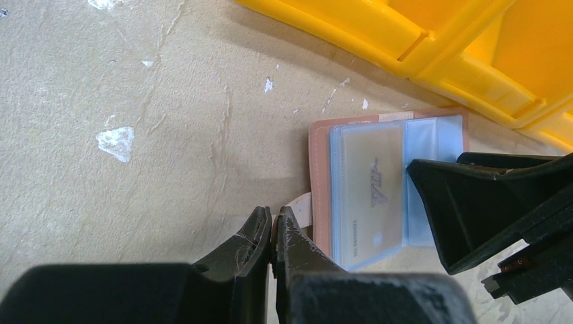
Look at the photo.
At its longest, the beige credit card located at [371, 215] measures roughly 89 millimeters.
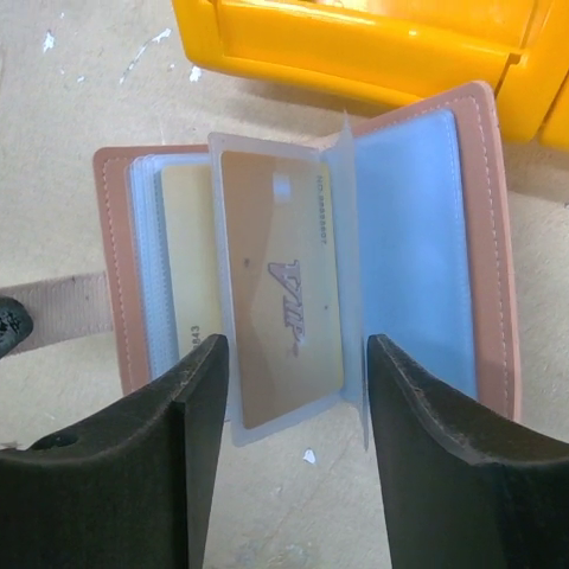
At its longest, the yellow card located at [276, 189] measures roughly 82 millimeters.
